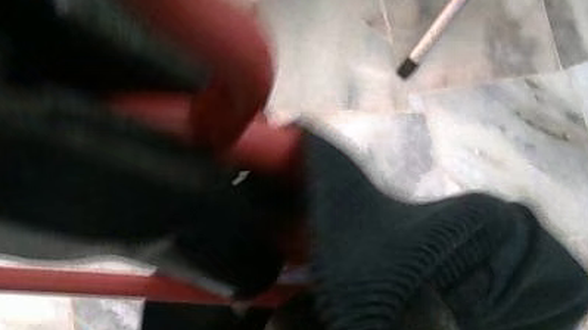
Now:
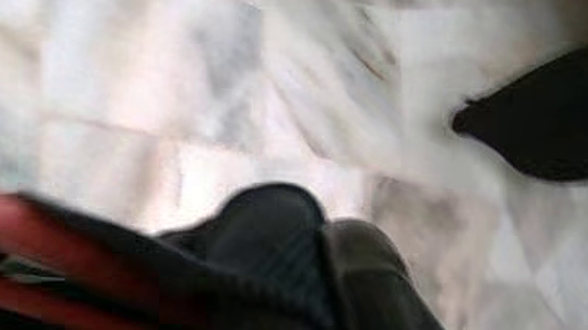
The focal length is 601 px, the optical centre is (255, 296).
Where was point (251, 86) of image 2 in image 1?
[428, 185]
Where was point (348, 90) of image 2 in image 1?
[533, 162]
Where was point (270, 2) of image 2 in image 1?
[430, 104]
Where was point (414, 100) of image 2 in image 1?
out of view
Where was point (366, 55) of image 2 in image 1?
[543, 121]
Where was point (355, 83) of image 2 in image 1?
[539, 152]
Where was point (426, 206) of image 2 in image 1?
out of view
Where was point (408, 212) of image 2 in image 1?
out of view
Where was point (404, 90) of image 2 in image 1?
out of view
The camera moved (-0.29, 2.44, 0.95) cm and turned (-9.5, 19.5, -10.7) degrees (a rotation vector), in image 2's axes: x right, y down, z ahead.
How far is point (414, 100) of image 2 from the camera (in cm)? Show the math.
In image 1: out of view, so can't triangulate
Depth by eye ≈ 116.6 cm
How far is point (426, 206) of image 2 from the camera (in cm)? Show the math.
In image 1: out of view, so can't triangulate
Depth by eye ≈ 115.1 cm
